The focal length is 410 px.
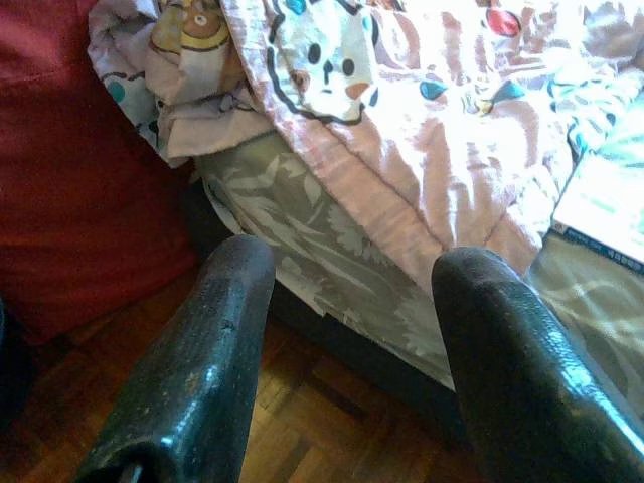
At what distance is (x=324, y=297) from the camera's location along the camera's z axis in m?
0.577

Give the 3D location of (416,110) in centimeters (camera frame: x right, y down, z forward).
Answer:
(10.5, -16.1, 49.3)

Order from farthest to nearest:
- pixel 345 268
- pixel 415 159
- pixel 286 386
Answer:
pixel 286 386, pixel 345 268, pixel 415 159

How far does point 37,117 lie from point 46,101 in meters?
0.024

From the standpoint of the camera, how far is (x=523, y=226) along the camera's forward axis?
38.4cm

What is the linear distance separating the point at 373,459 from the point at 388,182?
1.547 ft

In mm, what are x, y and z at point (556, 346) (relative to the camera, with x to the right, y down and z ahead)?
(34, 16, 60)

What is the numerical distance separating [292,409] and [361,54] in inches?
22.52

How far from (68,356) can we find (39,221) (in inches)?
11.73

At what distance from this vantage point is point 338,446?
66.4cm

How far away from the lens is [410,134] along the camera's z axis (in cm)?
46.3

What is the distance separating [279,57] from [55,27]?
11.22 inches

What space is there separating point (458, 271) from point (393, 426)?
0.673 m

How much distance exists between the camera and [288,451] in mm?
658

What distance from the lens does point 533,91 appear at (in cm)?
54.1

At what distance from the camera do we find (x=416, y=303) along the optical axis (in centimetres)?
47.4

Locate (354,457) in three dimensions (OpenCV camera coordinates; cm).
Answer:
(3.9, 35.2, 65.4)

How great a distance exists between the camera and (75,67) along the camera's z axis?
1.714 feet

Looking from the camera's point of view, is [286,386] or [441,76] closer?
[441,76]

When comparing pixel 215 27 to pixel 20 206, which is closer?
pixel 215 27

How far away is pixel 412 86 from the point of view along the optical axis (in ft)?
1.730

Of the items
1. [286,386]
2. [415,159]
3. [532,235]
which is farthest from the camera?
[286,386]

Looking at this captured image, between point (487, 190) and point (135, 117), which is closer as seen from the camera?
point (487, 190)
